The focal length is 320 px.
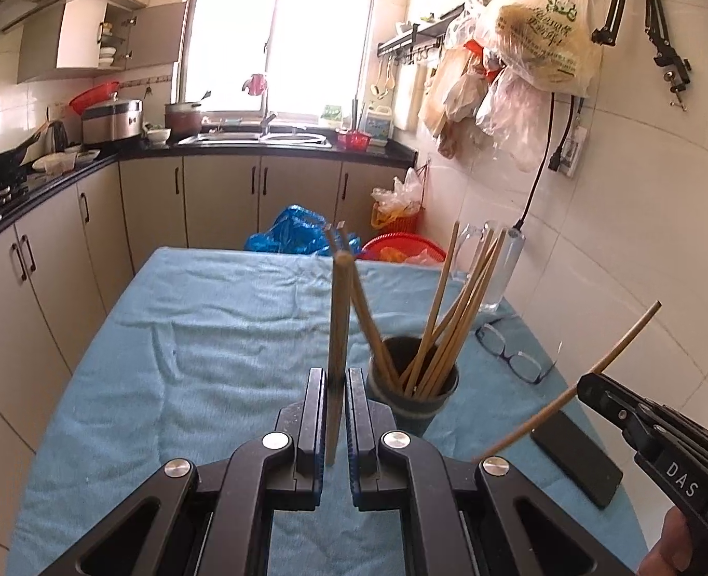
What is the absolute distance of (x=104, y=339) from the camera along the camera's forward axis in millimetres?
326

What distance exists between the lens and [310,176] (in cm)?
137.5

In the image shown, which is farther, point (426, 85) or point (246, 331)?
point (426, 85)

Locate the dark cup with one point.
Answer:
(414, 390)

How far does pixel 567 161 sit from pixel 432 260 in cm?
54.0

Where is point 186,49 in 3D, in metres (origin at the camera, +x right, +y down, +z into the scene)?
(-0.987, -1.468, 1.332)

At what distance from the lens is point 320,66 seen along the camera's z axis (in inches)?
62.80

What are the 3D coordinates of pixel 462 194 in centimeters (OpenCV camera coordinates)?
(37.0, -31.8, 101.3)

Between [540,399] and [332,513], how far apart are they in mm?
329

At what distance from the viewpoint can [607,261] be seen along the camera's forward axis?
18.47 inches

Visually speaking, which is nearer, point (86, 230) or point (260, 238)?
point (260, 238)

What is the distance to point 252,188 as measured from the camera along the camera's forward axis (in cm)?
135.3

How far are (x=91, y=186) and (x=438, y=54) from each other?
5.107 ft

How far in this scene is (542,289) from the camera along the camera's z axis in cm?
64.9

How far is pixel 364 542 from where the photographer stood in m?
0.21

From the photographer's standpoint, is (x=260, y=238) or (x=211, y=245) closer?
(x=260, y=238)

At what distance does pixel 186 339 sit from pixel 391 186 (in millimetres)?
1285

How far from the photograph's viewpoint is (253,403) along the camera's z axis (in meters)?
0.31
